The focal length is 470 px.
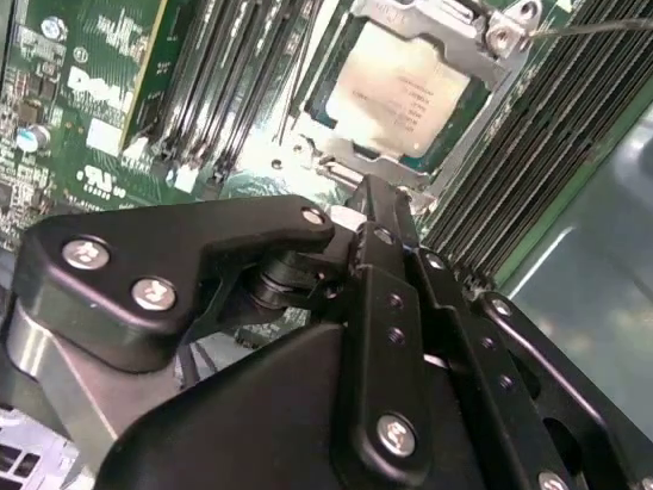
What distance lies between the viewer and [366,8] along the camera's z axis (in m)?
0.152

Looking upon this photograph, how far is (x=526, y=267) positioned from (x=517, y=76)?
0.281 ft

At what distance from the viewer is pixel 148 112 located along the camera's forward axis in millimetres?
168

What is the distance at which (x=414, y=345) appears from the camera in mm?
83

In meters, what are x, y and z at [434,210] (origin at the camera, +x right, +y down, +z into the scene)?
(0.047, -0.015, 0.203)

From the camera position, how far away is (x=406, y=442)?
6.3 cm

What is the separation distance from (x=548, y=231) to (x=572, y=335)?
5.1cm

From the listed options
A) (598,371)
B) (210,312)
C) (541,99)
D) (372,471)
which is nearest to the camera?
(372,471)

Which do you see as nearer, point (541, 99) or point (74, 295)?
point (74, 295)

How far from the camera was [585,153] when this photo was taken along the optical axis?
185mm

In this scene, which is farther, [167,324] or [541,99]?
[541,99]

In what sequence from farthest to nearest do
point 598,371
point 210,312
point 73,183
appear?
1. point 73,183
2. point 598,371
3. point 210,312

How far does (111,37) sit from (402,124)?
11.2 cm

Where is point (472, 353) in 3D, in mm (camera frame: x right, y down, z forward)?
(28, 21, 89)

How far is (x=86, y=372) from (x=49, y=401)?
15 millimetres

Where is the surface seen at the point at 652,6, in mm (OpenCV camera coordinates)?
(115, -84, 157)

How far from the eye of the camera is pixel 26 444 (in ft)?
0.735

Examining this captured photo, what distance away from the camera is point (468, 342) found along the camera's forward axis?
0.302 ft

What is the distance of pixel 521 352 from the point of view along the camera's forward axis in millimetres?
108

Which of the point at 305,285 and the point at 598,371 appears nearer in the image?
the point at 305,285

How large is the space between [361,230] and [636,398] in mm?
100

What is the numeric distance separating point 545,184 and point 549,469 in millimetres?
149

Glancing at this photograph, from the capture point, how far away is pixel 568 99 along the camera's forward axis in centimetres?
17.6
